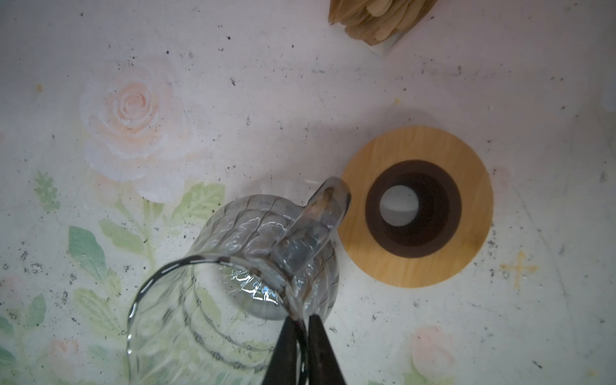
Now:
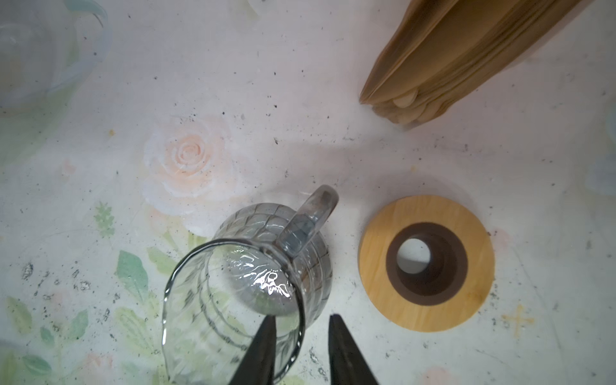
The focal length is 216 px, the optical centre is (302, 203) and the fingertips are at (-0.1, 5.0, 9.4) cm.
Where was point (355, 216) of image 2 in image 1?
[331, 166]
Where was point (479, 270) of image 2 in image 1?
[475, 212]
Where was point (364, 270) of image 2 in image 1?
[342, 226]
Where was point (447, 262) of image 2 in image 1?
[438, 206]
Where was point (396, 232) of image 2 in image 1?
[376, 175]
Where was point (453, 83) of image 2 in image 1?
out of view
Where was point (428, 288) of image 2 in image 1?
[415, 237]
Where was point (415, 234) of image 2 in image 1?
[400, 176]
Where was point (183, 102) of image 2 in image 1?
[118, 42]
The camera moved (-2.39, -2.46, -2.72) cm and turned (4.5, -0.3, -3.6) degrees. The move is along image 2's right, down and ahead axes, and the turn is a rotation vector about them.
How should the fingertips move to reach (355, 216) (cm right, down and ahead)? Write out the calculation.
In image 1: (331, 166)
Lens distortion: small, but non-square pixels can throw off triangulation
Depth by eye ≈ 20.1 cm
Right of the camera = (x - centre x) * depth / focal length = (355 - 302) * 20.1 / 216 = 4.9 cm
Down from the camera = (y - centre y) * depth / focal length = (216 - 203) * 20.1 / 216 = 1.2 cm
Offset = (right, down, depth) - fingertips = (4.9, 1.2, 20.1) - (-0.1, 5.0, 9.4) = (5.0, -3.8, 10.7) cm
Between the fingers? no
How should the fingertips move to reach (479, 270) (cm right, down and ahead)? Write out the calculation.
In image 1: (475, 212)
Lens distortion: small, but non-square pixels can throw off triangulation
Depth by eye ≈ 16.7 cm
Right of the camera ≈ 13.8 cm
Down from the camera ≈ 4.8 cm
Offset = (right, down, depth) - fingertips = (13.8, 4.8, 16.7) - (-0.1, 5.0, 9.4) = (13.9, -0.2, 7.3) cm
Between the fingers? no
